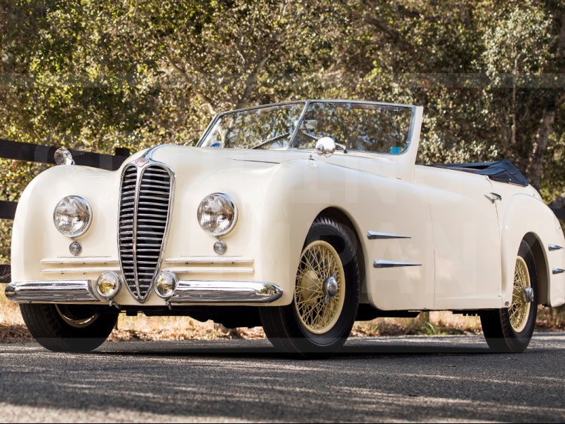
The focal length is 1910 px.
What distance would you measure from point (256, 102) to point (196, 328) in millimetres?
15556

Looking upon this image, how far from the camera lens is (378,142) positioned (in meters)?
15.6

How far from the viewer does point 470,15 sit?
4027cm

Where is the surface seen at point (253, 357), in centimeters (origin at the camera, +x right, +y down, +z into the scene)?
(-20, 97, 1269)

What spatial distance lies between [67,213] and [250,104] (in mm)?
21830

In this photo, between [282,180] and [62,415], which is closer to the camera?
[62,415]

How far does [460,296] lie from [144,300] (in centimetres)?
369

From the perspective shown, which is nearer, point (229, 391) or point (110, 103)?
point (229, 391)

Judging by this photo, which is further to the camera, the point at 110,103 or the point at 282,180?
the point at 110,103

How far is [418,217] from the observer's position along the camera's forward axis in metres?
14.1

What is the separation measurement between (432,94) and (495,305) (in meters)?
23.6

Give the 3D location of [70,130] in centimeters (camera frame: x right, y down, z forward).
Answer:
(-339, -130, 3060)

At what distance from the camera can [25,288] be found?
1260cm

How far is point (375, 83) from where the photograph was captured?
40059 millimetres

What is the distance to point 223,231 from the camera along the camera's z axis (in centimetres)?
1163

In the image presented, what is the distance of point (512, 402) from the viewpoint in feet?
28.9

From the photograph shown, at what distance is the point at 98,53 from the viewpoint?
1155 inches

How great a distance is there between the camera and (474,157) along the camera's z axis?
3815cm

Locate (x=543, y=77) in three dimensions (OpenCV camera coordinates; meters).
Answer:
(4.97, -2.56, 36.33)

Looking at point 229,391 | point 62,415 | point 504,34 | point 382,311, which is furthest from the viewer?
point 504,34

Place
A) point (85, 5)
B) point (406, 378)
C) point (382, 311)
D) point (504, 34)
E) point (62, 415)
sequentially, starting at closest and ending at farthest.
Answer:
point (62, 415)
point (406, 378)
point (382, 311)
point (85, 5)
point (504, 34)

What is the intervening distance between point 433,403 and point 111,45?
2171 cm

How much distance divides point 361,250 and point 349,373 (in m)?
2.40
